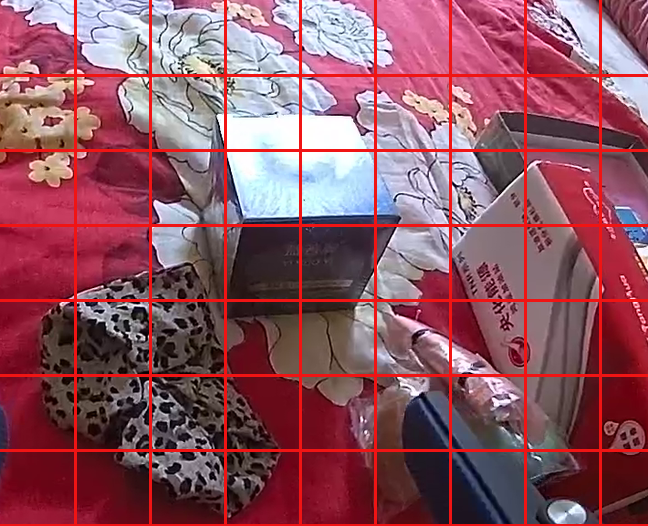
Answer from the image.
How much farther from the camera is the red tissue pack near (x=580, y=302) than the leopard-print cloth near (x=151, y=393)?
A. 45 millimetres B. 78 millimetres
A

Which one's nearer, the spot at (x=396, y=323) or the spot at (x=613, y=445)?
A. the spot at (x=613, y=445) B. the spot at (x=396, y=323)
A

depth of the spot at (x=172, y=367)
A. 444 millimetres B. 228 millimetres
B

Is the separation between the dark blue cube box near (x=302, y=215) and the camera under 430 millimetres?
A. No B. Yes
B

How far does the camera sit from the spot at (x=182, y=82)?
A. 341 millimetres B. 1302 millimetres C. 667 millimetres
A

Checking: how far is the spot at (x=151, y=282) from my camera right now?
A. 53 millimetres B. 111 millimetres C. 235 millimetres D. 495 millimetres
C

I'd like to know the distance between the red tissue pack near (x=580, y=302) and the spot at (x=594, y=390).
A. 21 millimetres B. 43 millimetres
B

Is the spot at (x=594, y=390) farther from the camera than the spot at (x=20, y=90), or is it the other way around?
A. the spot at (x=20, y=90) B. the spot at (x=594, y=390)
A

